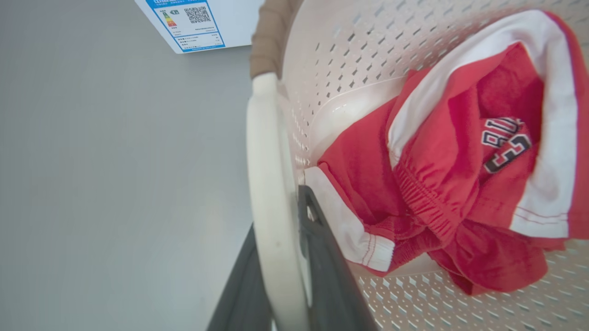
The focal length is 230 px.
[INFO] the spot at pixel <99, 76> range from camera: 255 mm
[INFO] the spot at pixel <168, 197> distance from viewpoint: 217 mm
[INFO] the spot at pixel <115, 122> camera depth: 248 mm
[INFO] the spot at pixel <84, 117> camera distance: 252 mm
